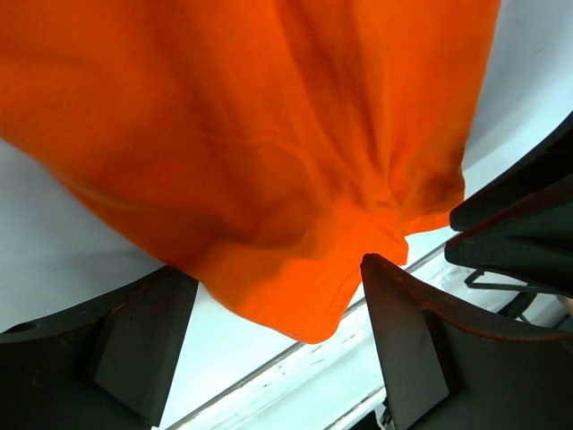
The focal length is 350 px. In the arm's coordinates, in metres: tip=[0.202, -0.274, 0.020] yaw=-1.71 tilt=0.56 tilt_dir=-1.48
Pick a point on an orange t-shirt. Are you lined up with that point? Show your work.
Orange t-shirt: pixel (251, 134)
Spot straight below the gripper: (271, 252)
Error right in the image ≈ -0.004 m
Error up in the image ≈ 0.058 m
Image right, in the arm's axes = (cos(yaw), sin(yaw)) = (cos(-1.71), sin(-1.71)) = (-0.139, -0.990)
Image up, in the arm's axes = (-sin(yaw), cos(yaw)) = (0.990, -0.139)
Move = error right · image right + error up · image up = -0.004 · (-0.139, -0.990) + 0.058 · (0.990, -0.139) = (0.058, -0.004) m
Goal = tip + move = (0.202, -0.274) + (0.058, -0.004) = (0.260, -0.278) m
Distance to move = √(0.058² + (-0.004)²) = 0.058 m
Lined up (within 0.02 m)? 0.058 ≥ 0.02, so no
